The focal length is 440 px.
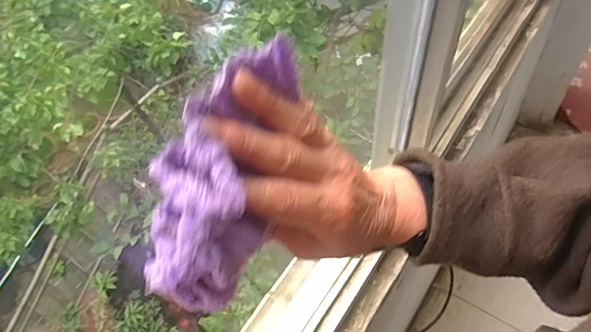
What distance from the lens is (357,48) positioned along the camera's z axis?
2.197 m

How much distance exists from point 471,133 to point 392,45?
15.13 inches

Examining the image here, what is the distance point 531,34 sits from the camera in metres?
0.951

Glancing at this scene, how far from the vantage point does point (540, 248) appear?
29.3cm

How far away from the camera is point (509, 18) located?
928 mm

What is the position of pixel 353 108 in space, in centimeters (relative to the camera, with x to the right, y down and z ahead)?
(26.2, -26.3, 199.3)

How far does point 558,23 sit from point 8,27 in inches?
96.79

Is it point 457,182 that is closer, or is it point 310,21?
point 457,182

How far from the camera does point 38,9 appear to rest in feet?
8.072

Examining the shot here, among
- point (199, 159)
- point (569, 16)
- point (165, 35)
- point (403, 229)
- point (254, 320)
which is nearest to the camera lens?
point (199, 159)

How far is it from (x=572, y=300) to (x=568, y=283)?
0.043 ft

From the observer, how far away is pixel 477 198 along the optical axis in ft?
0.946

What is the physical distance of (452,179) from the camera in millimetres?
287

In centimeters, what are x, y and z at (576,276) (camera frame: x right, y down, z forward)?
(19.9, 7.8, 30.9)

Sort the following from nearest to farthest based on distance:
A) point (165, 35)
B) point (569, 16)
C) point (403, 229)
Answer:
point (403, 229)
point (569, 16)
point (165, 35)

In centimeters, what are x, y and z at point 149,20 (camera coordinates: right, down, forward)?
(-74.3, -73.9, 224.5)

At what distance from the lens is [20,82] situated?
2227 mm

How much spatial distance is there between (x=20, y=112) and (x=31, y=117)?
0.049 metres

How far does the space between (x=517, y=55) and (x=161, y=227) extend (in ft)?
3.057

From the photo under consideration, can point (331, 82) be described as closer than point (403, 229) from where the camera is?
No

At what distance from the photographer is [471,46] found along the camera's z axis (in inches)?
31.18

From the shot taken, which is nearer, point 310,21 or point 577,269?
point 577,269

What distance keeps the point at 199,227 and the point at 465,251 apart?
0.194 metres
